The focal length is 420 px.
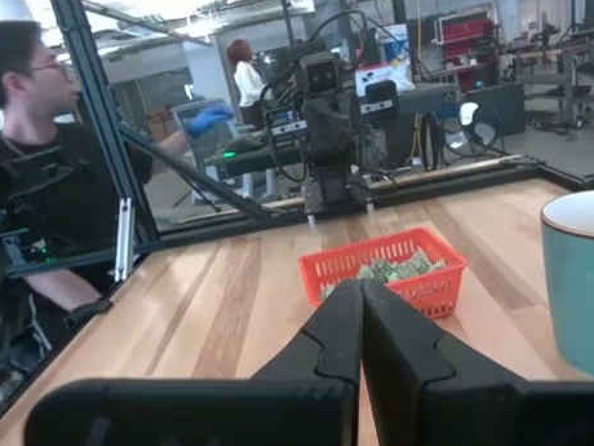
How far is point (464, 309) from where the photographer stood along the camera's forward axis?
1.334 ft

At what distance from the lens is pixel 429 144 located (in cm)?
193.4

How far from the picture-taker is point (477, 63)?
4019 mm

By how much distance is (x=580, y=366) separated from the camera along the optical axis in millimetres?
300

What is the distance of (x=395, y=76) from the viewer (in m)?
1.285

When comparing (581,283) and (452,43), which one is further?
(452,43)

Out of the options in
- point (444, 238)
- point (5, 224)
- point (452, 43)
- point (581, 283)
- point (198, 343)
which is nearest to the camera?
point (581, 283)

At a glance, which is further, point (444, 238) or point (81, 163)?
point (81, 163)

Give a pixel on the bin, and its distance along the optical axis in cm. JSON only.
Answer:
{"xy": [429, 294], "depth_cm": 38.6}

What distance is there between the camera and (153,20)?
3.853m

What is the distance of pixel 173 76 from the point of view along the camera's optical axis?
3.837 m

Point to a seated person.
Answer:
(16, 155)

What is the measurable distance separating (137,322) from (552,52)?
4.574 m

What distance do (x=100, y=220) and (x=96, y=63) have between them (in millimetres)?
307

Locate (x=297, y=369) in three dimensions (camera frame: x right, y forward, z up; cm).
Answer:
(0.0, 6.1, -2.1)

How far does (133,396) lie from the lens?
0.036 m

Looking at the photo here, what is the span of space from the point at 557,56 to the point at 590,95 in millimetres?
482

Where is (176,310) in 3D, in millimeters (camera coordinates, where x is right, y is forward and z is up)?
(-153, 545, -112)

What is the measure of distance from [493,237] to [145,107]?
3.920 meters
